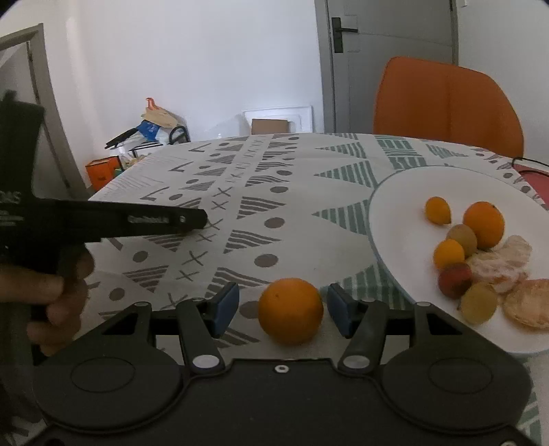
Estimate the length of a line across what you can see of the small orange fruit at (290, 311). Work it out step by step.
Actual size: about 3.3 cm
Edge pixels: (258, 311), (323, 311)
Size in pixels = 323 - 258 = 65 px
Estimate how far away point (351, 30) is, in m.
1.134
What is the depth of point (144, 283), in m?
0.194
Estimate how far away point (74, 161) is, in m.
1.898
